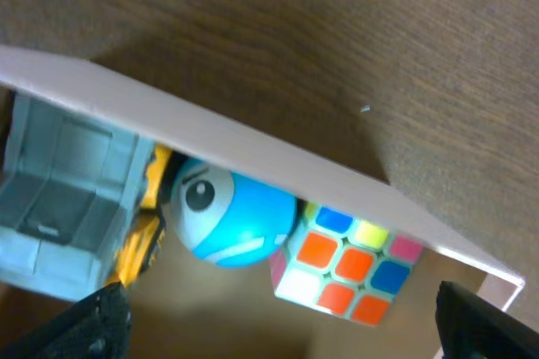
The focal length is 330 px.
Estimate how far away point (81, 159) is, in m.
0.119
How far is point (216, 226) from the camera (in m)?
0.134
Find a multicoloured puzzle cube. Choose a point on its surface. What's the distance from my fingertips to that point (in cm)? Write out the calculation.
Where the fingertips would meet: at (273, 301), depth ≈ 9.5 cm
Multicoloured puzzle cube: at (343, 262), depth ≈ 15.0 cm
Ahead = object depth − fingertip depth = 15.0 − 9.5 = 5.5 cm
Right of the fingertips ≈ 3.2 cm
Down from the fingertips ≈ 0.2 cm
Distance = √(ahead² + right² + down²) = √(5.5² + 3.2² + 0.2²) = 6.4 cm
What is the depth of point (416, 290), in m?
0.149
